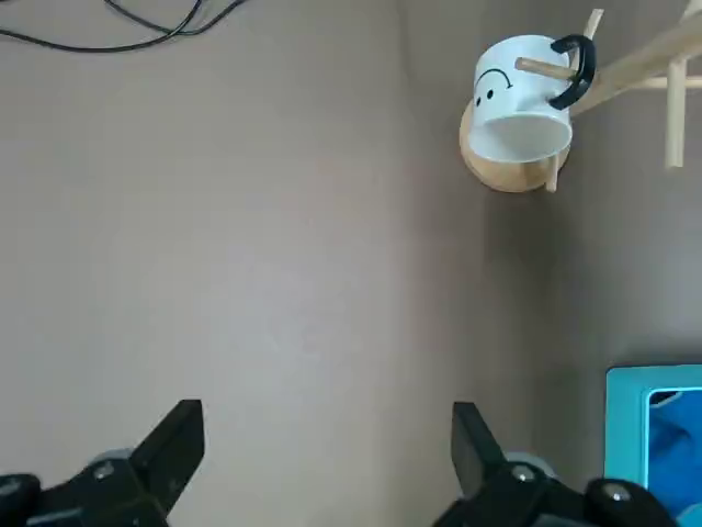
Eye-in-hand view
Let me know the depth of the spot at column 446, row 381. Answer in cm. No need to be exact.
The depth is 62 cm.
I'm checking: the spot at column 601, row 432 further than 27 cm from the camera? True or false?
true
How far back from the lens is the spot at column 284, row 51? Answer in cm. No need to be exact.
Looks like 57 cm.
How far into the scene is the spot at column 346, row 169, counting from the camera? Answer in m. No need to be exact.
That's 0.59 m.
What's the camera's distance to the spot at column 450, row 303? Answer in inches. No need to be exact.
It's roughly 24 in from the lens.
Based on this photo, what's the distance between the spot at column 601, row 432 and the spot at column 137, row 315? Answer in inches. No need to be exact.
I get 28 in.
